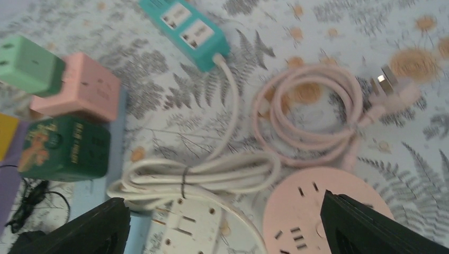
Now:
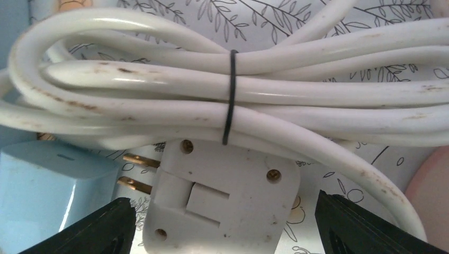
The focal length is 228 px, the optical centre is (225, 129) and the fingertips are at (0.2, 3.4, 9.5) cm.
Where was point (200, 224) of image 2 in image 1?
[184, 235]
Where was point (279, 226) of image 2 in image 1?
[214, 233]
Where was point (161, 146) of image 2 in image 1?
[169, 202]
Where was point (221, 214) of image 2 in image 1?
[192, 229]
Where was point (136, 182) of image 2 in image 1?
[158, 221]
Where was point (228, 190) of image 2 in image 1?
[195, 218]
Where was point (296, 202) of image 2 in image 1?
[223, 223]
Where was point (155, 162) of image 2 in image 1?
[167, 210]
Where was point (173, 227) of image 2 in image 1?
[173, 238]
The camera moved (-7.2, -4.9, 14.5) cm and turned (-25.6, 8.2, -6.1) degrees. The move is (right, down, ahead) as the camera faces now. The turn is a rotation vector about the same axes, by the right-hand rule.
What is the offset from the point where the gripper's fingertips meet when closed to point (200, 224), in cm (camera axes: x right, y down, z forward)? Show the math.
Same point in image 1: (184, 235)
Lens distortion: small
Corrected for the turn = (184, 235) rotated by (25.6, -8.2, 6.1) degrees = (149, 122)
Shift in y = 122 - 224 = -102 px
Pixels from centre = 122 - 129 = -7 px
Depth = (focal length * move down - pixels from centre * move ahead) / shift = (228 * (-4.9) - (-7) * 14.5) / (-102) = (-1117.2 - (-101.5)) / (-102) = -1015.7 / (-102) = 10.0 cm
Right of the camera = (x - centre x) * depth / focal length = (200 - 225) * 10.0 / 228 = -1.1 cm
Down from the camera = (y - centre y) * depth / focal length = (224 - 129) * 10.0 / 228 = 4.2 cm
Offset = (right, down, depth) - fingertips = (-1.1, 4.2, 10.0) - (0.2, 3.4, 9.5) = (-1.3, 0.8, 0.5) cm
Between the fingers? yes
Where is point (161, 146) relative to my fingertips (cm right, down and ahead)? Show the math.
Same point in image 1: (169, 202)
Lens distortion: small
Corrected for the turn = (169, 202) rotated by (25.6, -8.2, 6.1) degrees = (133, 90)
Shift in y = 90 - 146 = -56 px
Pixels from centre = 90 - 129 = -39 px
Depth = (focal length * move down - pixels from centre * move ahead) / shift = (228 * (-4.9) - (-39) * 14.5) / (-56) = (-1117.2 - (-565.5)) / (-56) = -551.7 / (-56) = 9.9 cm
Right of the camera = (x - centre x) * depth / focal length = (161 - 225) * 9.9 / 228 = -2.8 cm
Down from the camera = (y - centre y) * depth / focal length = (146 - 129) * 9.9 / 228 = 0.7 cm
Offset = (right, down, depth) - fingertips = (-2.8, 0.7, 9.9) - (0.2, 3.4, 9.5) = (-3.0, -2.7, 0.4) cm
Between the fingers? no
